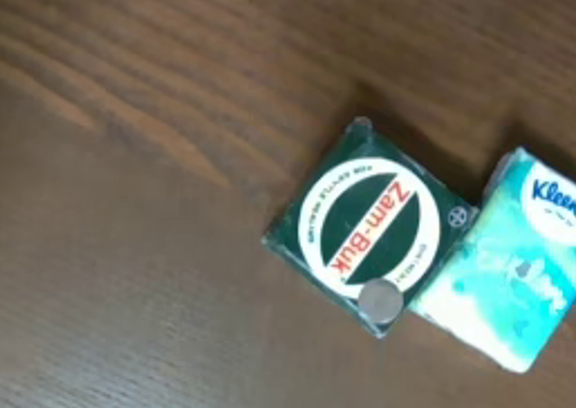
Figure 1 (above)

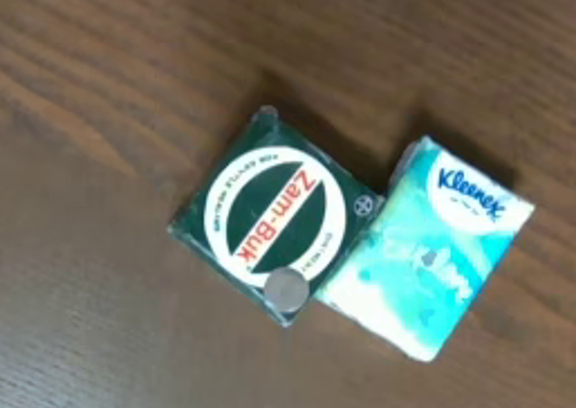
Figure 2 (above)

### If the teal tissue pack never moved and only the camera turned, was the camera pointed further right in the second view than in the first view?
yes

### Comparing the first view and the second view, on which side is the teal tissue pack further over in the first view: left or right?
right

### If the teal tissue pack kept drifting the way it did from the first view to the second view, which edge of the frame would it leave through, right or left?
left

